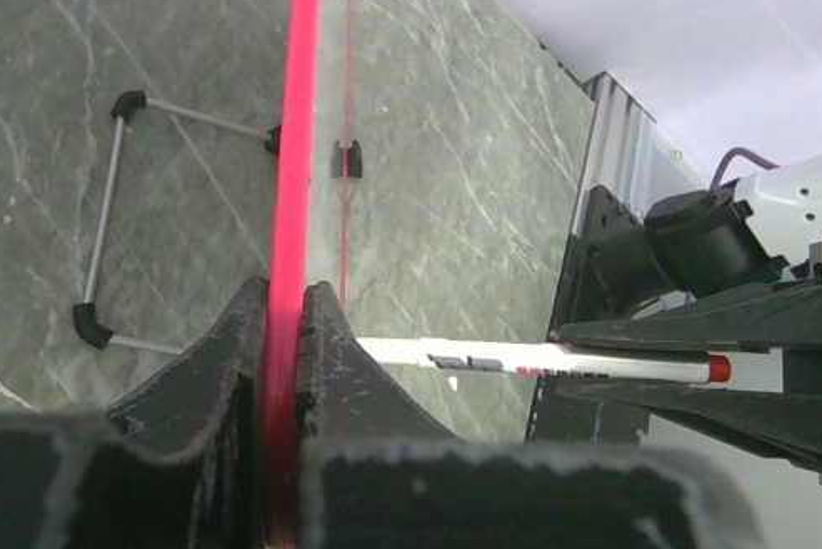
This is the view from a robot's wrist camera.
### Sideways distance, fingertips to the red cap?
Should be 13.0 cm to the right.

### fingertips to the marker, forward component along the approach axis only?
The marker: 3.1 cm.

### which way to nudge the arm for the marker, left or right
Going by the photo, right.

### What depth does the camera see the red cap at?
I'd say 22.3 cm.

